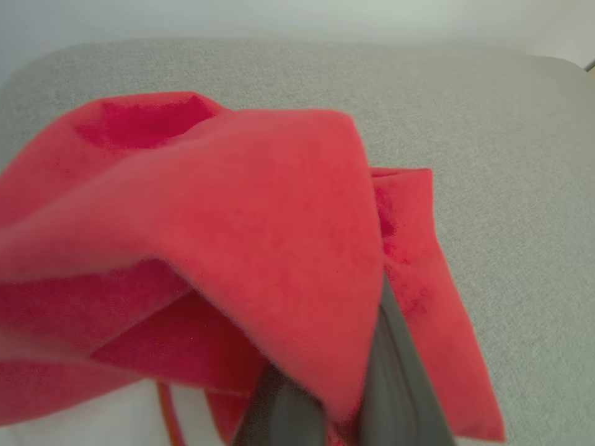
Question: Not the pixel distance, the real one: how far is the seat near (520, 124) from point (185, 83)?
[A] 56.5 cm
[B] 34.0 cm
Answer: B

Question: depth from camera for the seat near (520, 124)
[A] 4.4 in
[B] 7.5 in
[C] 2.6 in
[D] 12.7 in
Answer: D

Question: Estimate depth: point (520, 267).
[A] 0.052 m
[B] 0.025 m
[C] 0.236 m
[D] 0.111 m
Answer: C

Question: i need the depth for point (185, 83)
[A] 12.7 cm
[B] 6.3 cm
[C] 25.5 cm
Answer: C

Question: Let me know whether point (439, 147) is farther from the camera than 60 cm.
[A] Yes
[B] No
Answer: B

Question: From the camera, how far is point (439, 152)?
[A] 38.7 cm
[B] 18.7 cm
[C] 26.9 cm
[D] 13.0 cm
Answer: C

